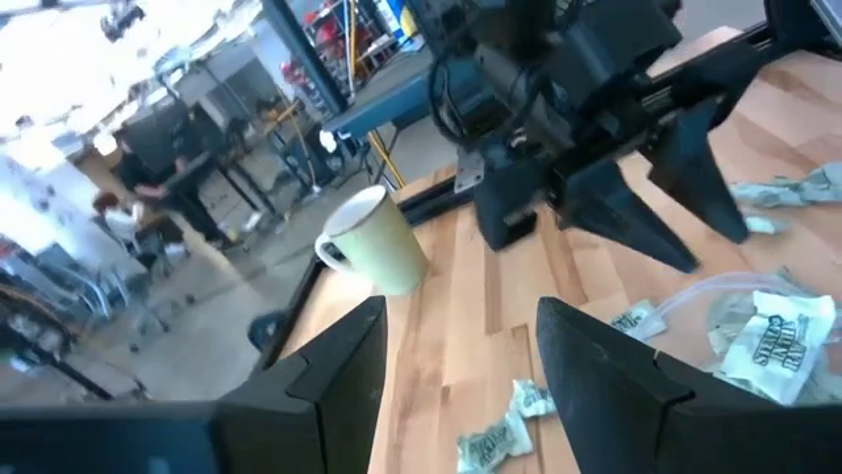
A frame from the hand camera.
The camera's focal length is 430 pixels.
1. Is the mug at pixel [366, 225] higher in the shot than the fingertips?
Yes.
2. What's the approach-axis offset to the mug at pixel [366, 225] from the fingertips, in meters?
0.372 meters.
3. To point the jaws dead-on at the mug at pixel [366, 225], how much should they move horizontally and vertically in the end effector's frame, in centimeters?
In the end effector's frame, pointing the fingers straight at the mug at pixel [366, 225] calls for a shift of 7.9 centimeters to the left and 9.6 centimeters down.
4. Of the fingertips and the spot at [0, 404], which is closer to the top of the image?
The fingertips are closer to the top edge than the spot at [0, 404].
